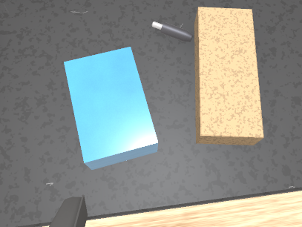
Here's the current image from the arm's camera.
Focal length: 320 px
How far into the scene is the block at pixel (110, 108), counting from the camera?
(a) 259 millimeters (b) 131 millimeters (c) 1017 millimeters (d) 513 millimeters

a

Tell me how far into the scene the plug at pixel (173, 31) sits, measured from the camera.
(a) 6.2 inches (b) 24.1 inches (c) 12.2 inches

c

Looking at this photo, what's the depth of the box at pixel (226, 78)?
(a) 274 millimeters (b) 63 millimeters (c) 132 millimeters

a

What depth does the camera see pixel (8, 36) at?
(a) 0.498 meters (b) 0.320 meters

b

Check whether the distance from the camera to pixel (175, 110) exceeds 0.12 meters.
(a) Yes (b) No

a

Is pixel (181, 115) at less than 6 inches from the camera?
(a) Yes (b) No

b

